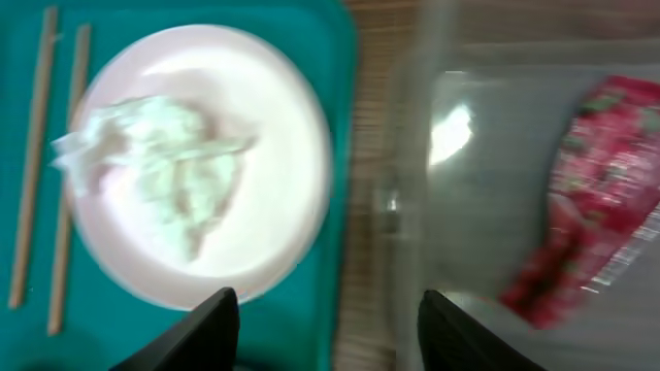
Of the two, the spot at pixel (464,308) and the spot at pixel (21,40), the one nearest the camera is the spot at pixel (464,308).
The distance of the spot at pixel (33,242) from the spot at pixel (105,79) is about 6.0 inches.
Looking through the camera, the spot at pixel (390,196) is about 8.2 inches away.
